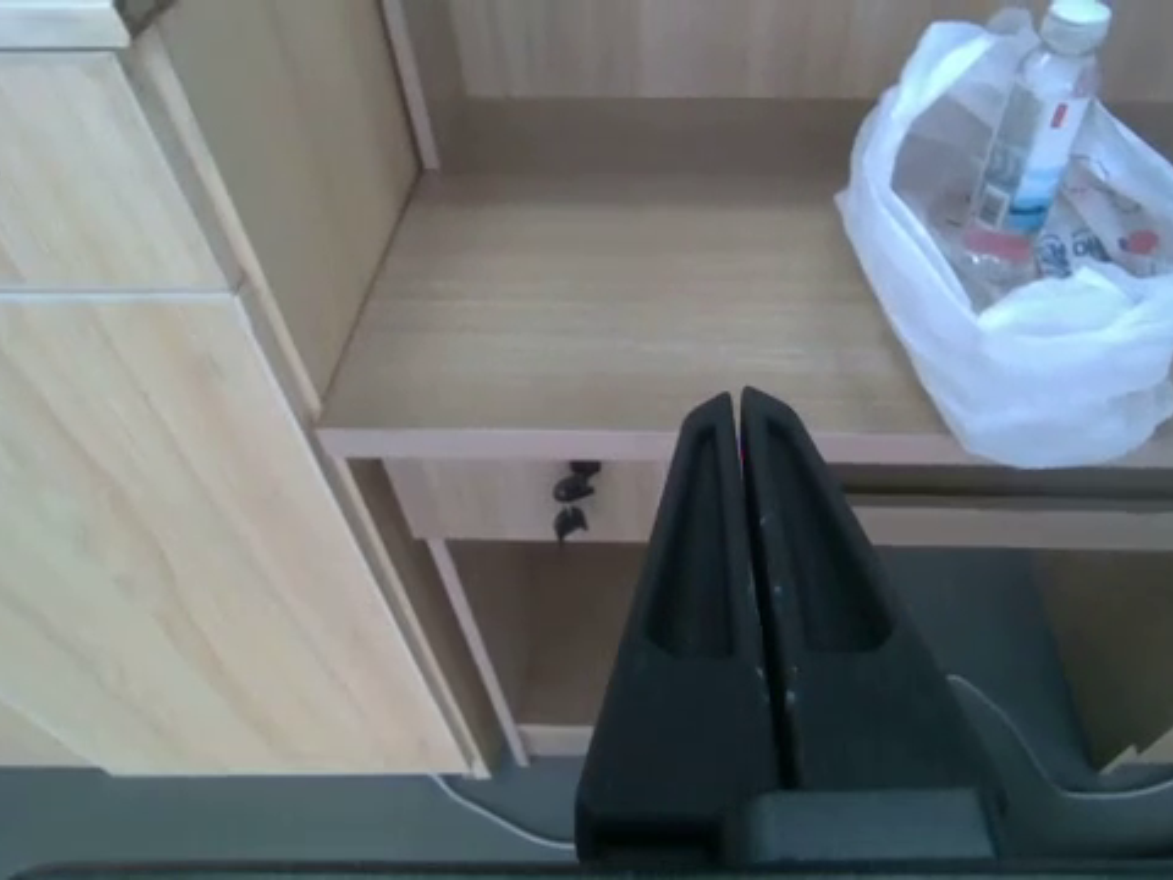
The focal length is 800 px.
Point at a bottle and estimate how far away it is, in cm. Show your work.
Location: (1012, 196)
Edges: (996, 134), (1068, 158)
Size in the image = sqrt((1068 - 996)^2 + (158 - 134)^2) = 76 px
Real size ≈ 4.7 cm
Distance = focal length * real size / size in the image = 800 * 4.7 / 76 = 49.5 cm
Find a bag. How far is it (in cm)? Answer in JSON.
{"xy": [1044, 365], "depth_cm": 42.0}
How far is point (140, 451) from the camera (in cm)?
48.5
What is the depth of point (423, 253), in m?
0.59
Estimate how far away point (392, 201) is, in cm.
59.8
